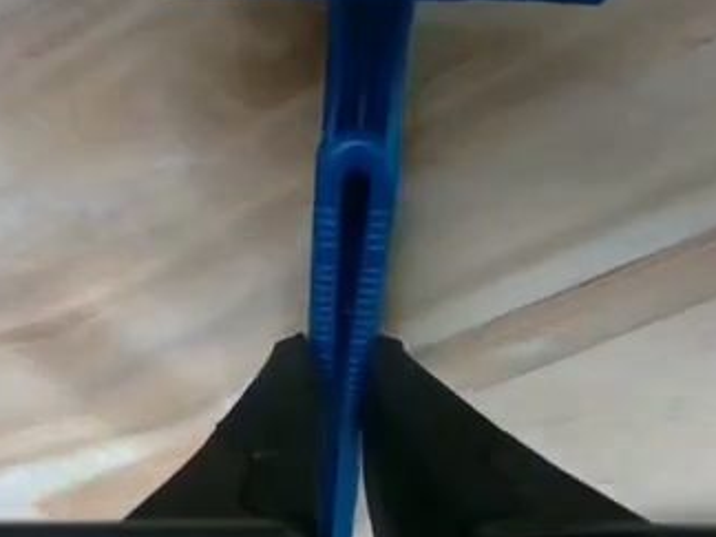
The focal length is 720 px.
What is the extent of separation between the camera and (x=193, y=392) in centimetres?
11.3

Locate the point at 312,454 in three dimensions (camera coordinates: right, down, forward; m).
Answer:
(-0.005, 0.018, 0.069)

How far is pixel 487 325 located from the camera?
109mm

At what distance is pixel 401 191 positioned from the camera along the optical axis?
0.094 meters

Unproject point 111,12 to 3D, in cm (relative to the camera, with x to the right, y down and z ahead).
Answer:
(-2.8, -2.9, 7.8)

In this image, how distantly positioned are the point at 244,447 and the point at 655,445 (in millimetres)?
83

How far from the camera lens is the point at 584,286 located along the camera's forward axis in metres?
0.105

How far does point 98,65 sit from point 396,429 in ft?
0.177

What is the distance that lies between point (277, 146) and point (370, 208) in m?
0.014

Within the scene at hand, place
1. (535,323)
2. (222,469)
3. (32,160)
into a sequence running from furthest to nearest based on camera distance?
(535,323)
(32,160)
(222,469)

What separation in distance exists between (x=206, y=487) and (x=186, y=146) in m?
0.045

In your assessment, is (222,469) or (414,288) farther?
(414,288)

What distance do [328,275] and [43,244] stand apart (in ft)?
0.133

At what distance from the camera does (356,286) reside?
0.093 meters

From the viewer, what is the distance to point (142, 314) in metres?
0.103

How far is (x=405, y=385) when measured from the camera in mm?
87

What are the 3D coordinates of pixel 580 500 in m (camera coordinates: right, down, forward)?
(0.018, 0.020, 0.064)

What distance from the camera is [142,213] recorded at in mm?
94

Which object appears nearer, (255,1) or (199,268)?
(255,1)

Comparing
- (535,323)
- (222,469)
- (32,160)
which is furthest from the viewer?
(535,323)

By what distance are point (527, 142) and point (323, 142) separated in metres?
0.026

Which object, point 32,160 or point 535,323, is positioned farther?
point 535,323

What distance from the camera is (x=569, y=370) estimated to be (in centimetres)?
11.5
